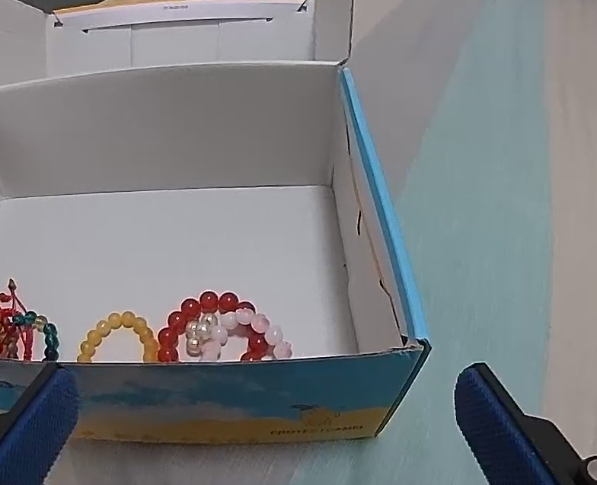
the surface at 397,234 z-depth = 222 millimeters
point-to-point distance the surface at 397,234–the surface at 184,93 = 207 millimeters
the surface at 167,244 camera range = 362 millimeters
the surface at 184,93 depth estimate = 337 millimeters
